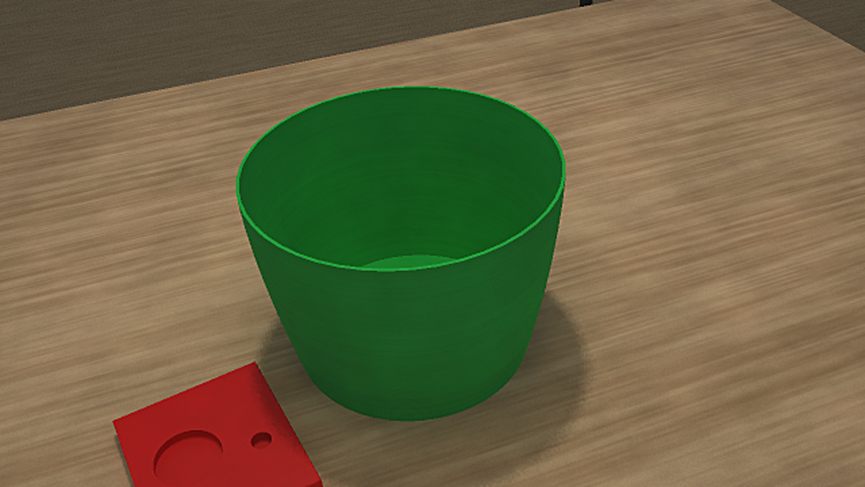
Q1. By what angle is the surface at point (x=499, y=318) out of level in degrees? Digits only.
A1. 84

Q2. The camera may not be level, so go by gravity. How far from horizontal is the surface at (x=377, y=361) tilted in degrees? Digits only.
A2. 82

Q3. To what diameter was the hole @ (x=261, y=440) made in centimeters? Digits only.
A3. 1.0

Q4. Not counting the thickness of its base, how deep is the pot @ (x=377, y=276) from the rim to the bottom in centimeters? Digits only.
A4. 10.4

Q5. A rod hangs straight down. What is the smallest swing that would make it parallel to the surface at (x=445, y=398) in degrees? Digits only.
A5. 11

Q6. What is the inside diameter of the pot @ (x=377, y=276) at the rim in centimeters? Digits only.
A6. 14.7

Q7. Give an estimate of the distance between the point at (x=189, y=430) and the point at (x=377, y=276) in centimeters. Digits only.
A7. 13.5

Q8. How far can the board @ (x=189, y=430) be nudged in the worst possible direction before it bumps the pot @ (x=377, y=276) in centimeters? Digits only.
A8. 1.9

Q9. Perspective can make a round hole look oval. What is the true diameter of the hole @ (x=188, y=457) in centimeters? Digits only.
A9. 3.1

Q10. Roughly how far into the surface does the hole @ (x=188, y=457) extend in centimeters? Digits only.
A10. 0.4

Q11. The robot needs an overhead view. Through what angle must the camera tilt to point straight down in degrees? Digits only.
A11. 51

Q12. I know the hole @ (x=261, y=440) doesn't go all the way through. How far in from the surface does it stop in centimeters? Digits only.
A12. 0.5

